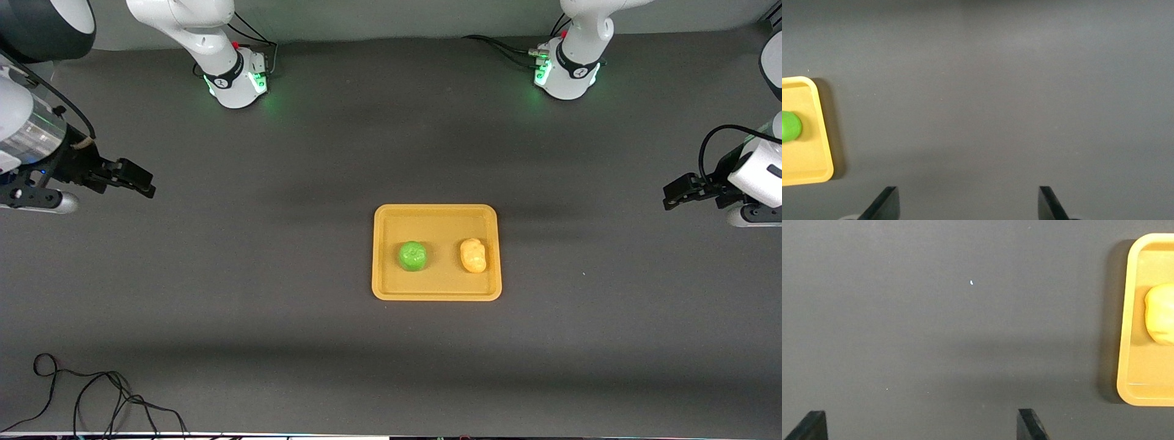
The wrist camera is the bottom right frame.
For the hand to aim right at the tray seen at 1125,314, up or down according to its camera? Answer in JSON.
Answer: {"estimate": "up"}
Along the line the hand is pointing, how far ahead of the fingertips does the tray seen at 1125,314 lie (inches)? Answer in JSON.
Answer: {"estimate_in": 13.0}
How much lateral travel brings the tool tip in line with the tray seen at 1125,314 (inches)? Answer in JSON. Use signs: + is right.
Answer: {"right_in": 11.2}
